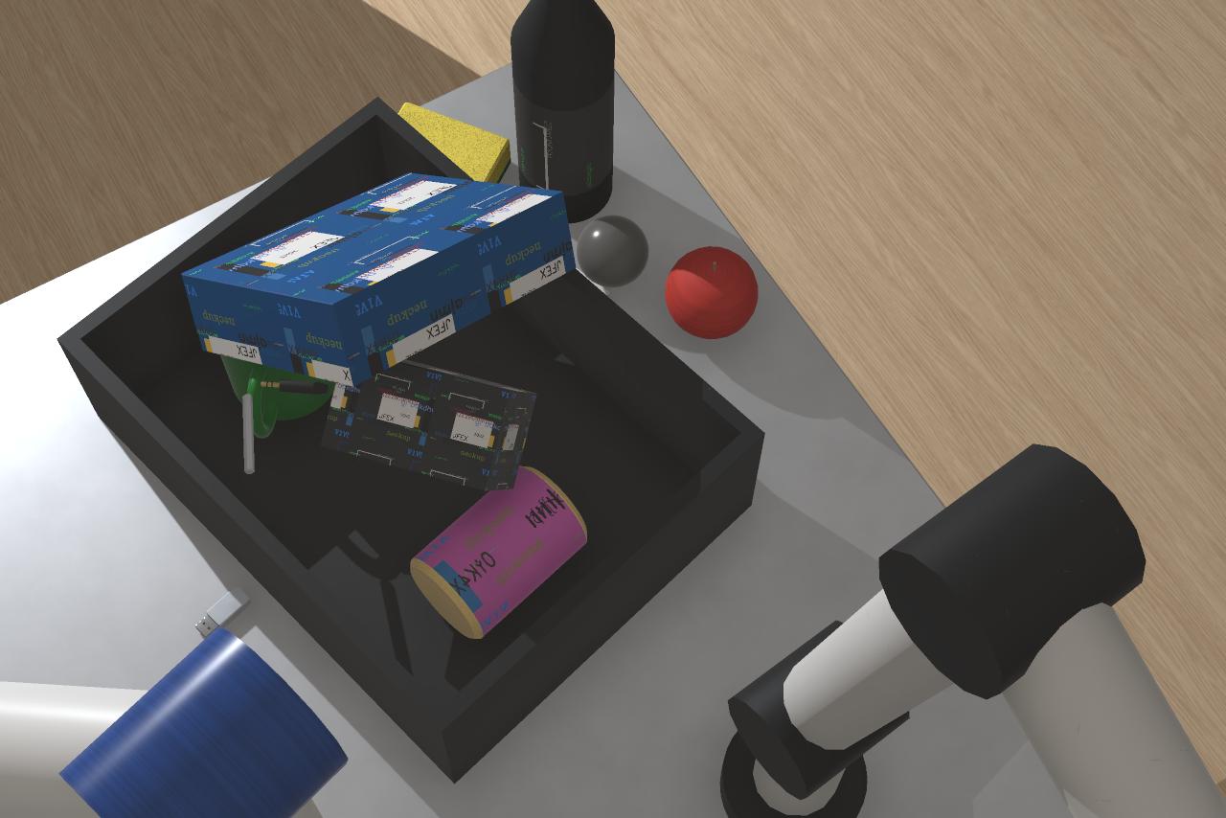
How far does the camera sit from the can at 499,553? Use a full sentence.
The can at 499,553 appears at a camera distance of 1.24 m.
Could you estimate how far the ball at 612,251 is from the camera? Use a full sentence.
The scene depth at the ball at 612,251 is 1.38 m.
What's nearer the camera in this picture, the spot at 381,181 or the spot at 424,94? Use a full sentence.
The nearer to the camera, of the spot at 381,181 and the spot at 424,94, is the spot at 381,181.
Find the depth of the plug at 224,611. Use a full sentence.
From the lens, the plug at 224,611 is about 1.29 m away.
What is the distance between the camera and the spot at 748,761? Use a full sentence.
The distance between the lens and the spot at 748,761 is 1.22 m.
Calculate the distance from the can at 499,553 to the ball at 612,251. Use a full sentence.
The distance from the can at 499,553 to the ball at 612,251 is 0.27 m.
Which of these two is further from the camera: the spot at 598,164, the spot at 1186,61? Use a full sentence.
Comparing the spot at 1186,61 and the spot at 598,164, the more distant object is the spot at 1186,61.
Guess how far the spot at 1071,290 is from the lens. Use a full sentence.
Looking through the camera, the spot at 1071,290 is about 2.15 m away.
